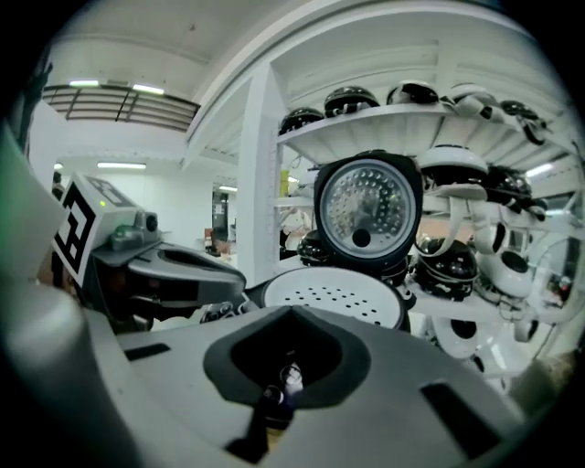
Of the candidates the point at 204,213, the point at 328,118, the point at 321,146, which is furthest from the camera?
the point at 204,213

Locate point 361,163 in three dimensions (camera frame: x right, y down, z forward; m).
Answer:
(0.156, -0.165, 0.275)

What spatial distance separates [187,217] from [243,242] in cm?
363.0

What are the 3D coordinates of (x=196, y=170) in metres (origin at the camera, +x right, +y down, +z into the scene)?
(-2.843, -1.909, 3.341)

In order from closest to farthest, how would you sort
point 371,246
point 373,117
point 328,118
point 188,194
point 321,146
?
point 371,246, point 373,117, point 328,118, point 321,146, point 188,194

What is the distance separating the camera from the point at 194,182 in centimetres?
336.3

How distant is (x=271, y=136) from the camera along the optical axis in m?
0.815

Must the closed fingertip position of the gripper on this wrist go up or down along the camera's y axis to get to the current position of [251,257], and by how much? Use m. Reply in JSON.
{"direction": "down", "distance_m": 0.091}

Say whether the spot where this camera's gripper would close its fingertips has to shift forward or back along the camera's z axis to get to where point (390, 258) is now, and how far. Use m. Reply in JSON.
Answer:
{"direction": "forward", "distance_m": 0.160}

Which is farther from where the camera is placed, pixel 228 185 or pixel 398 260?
pixel 228 185

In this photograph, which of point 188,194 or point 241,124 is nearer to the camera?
point 241,124

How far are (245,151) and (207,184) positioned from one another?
12.447 ft

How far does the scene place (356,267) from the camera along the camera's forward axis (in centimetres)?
32.6

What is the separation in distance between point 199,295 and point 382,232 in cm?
34.4

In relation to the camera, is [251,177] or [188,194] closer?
[251,177]

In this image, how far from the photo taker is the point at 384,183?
10.13 inches

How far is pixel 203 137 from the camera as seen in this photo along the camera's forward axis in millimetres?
1742

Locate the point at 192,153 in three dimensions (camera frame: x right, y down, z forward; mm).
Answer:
(-2060, -1689, 2208)

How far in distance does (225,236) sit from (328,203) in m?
4.004

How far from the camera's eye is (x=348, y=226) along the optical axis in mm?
338

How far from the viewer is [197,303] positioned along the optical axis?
9.5 centimetres

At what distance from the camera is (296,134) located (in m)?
0.701

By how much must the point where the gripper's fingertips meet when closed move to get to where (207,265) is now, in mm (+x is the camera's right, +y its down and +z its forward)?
(-84, -21, 25)

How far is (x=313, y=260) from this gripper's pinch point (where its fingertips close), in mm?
759

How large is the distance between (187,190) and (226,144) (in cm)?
190.0

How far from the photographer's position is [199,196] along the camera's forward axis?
11.686ft

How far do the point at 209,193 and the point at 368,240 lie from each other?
182.59 inches
